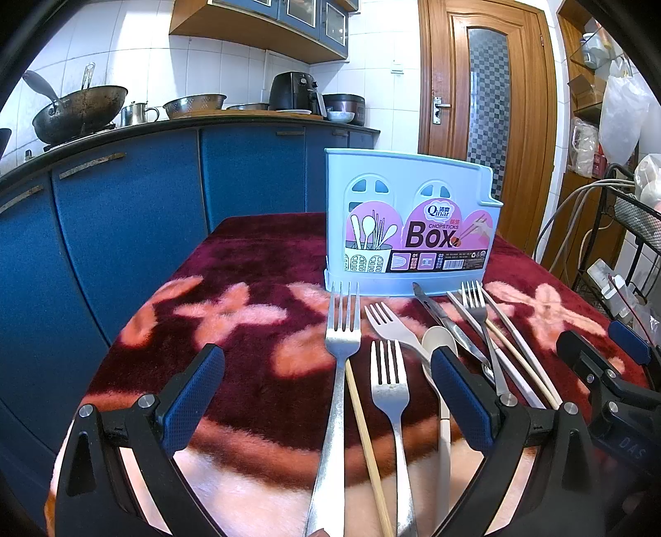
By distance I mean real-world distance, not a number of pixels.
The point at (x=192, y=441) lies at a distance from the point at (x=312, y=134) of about 104.1 centimetres.
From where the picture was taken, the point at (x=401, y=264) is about 23.9 centimetres away.
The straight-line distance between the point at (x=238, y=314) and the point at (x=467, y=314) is 20.9 centimetres.
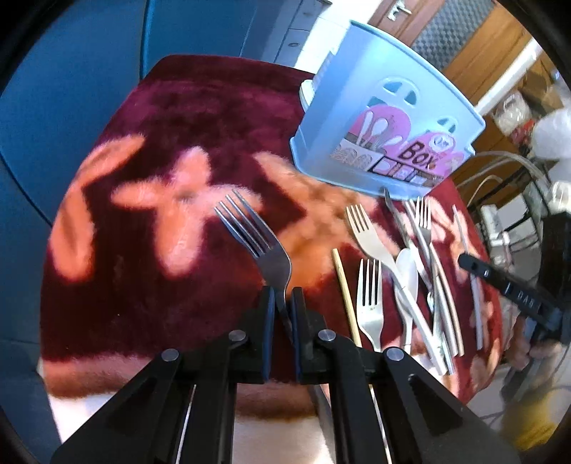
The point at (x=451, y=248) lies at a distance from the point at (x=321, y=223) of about 20.4 centimetres.
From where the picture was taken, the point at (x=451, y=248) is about 22.8 centimetres away.
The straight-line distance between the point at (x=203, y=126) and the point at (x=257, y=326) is 18.1 centimetres.
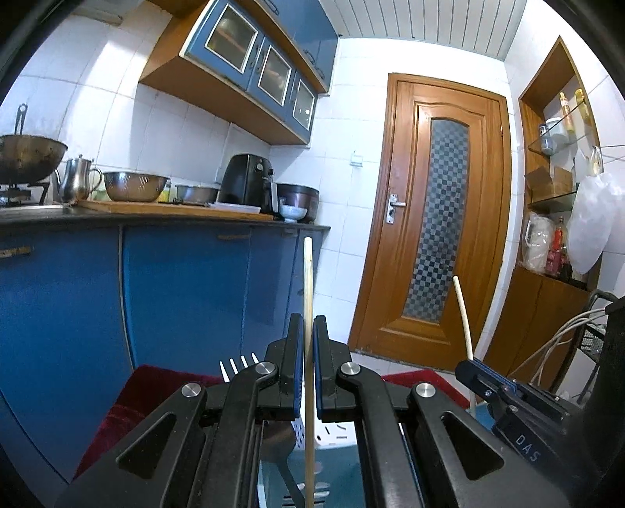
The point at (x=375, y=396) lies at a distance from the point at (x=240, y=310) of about 82.6 centimetres.
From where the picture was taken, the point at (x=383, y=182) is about 138.5 centimetres away.
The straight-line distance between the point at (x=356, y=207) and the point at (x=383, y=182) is 23.7 centimetres.
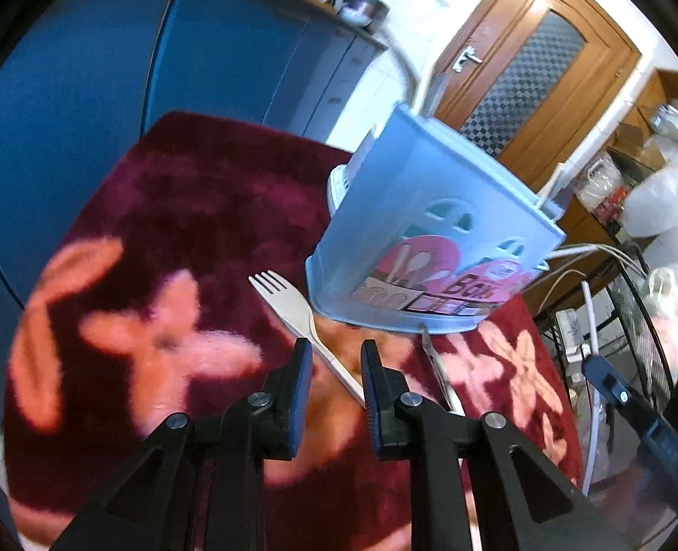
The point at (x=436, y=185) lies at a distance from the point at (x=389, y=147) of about 3.3 centimetres.
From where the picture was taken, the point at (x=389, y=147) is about 13.1 centimetres away.
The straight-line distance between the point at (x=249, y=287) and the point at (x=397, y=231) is 10.2 centimetres.
